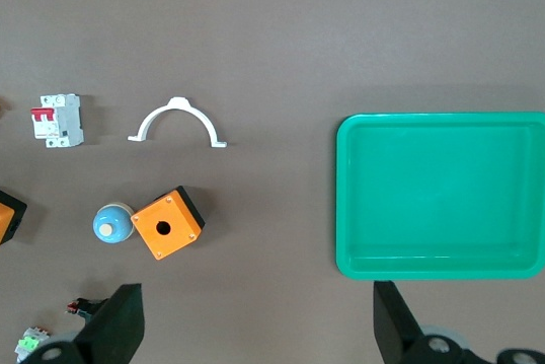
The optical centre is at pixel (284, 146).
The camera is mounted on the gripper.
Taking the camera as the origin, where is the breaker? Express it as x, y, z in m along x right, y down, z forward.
(-0.325, -0.034, 0.558)

